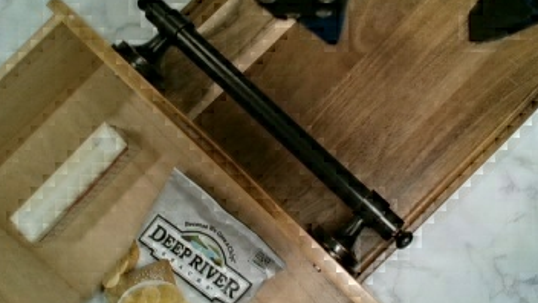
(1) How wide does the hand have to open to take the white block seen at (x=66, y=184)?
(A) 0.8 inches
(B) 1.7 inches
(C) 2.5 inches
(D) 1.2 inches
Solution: (D)
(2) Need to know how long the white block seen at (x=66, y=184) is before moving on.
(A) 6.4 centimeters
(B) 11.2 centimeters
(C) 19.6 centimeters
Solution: (B)
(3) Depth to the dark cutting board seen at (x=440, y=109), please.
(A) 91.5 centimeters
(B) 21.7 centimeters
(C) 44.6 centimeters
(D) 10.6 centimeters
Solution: (C)
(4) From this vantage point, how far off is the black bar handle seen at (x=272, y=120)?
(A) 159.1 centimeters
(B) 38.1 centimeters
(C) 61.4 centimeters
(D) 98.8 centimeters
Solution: (B)
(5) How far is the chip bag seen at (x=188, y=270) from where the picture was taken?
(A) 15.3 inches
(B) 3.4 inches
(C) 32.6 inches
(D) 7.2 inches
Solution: (A)
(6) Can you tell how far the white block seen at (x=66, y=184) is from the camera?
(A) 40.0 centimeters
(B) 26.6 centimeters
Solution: (A)
